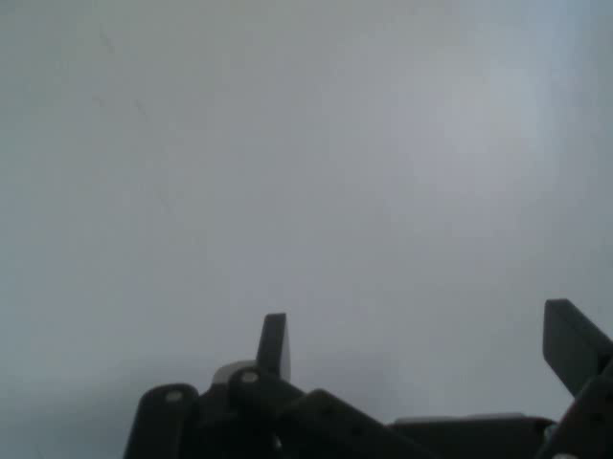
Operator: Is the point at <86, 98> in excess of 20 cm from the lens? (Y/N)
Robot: Y
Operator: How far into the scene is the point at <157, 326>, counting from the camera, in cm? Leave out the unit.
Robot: 30.4
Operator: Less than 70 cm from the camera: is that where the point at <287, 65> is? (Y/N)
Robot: Y
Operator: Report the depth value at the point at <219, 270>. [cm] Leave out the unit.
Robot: 30.6
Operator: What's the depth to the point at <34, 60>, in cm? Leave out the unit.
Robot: 30.7
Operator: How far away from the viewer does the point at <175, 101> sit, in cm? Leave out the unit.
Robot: 30.8
